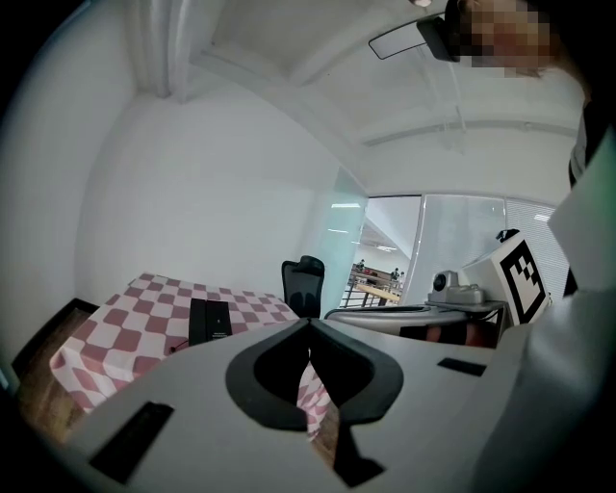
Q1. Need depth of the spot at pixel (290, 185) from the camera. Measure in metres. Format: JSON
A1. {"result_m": 1.51}

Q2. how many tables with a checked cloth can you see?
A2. just one

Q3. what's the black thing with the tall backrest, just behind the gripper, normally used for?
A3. sitting on

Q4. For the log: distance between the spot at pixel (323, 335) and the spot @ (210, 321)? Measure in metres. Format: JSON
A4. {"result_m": 0.41}

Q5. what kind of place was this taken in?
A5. an indoor room, like an office

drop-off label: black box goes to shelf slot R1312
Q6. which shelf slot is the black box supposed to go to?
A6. the black box should go to shelf slot R1312.

